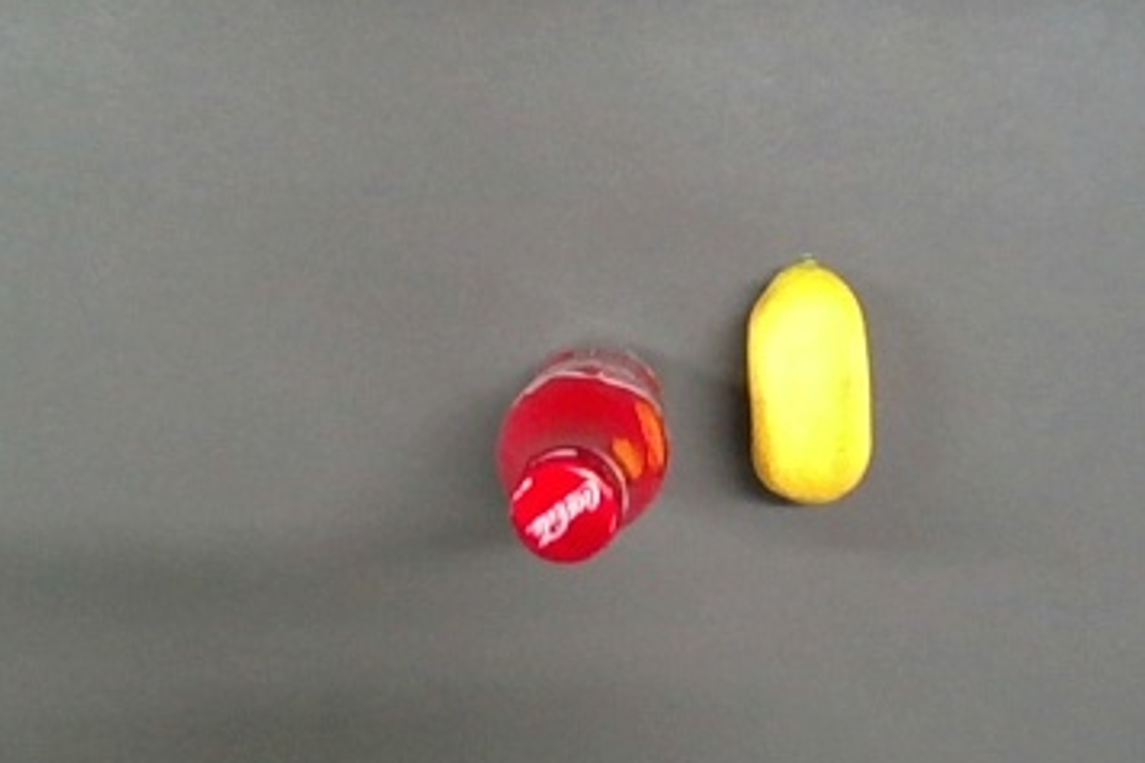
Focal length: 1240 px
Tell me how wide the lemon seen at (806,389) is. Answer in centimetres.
4.3 centimetres
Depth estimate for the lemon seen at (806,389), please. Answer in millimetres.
438 millimetres
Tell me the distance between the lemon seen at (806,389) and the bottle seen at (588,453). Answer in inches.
5.6 inches
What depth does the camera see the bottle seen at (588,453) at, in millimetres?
317 millimetres
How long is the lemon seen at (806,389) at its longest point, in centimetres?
8.8 centimetres
